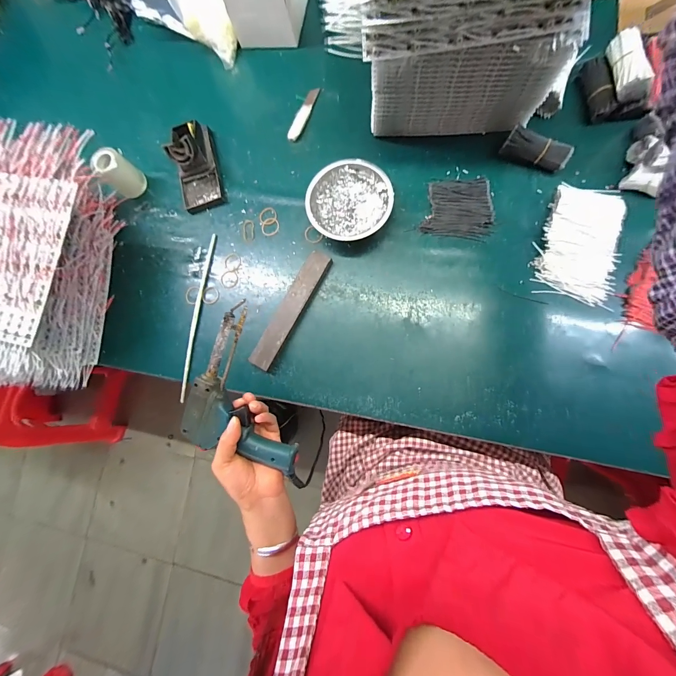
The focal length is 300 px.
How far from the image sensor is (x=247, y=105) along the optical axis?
1.781ft

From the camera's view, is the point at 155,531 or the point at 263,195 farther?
the point at 155,531

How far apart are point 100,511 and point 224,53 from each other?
1586mm

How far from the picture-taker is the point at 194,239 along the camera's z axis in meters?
0.521

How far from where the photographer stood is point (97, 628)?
1.153 meters

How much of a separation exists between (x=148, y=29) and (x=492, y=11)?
25.80 inches

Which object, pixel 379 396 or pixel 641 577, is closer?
pixel 641 577

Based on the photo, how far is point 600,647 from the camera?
137mm

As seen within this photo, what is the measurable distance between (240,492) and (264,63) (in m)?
0.710

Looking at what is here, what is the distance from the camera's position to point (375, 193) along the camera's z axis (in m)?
0.466

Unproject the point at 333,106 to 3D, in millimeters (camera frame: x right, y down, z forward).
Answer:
(-8, -391, 506)

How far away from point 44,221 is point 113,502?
126.5 centimetres

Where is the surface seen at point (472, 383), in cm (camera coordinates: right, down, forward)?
(18.8, 6.4, 42.0)

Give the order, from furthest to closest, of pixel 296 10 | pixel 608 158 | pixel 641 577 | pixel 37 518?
pixel 37 518
pixel 296 10
pixel 608 158
pixel 641 577

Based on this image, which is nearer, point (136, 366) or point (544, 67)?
point (544, 67)

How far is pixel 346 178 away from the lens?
0.470 metres

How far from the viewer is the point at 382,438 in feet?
1.658

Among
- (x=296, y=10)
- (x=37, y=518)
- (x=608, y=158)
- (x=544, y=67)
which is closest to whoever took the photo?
(x=544, y=67)

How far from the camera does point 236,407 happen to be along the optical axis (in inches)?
14.75

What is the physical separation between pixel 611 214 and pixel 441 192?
0.228m

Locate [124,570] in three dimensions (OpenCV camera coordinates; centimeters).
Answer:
(-83.2, 90.9, 117.0)

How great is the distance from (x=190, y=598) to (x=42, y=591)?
0.546 m

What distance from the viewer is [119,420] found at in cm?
121.4
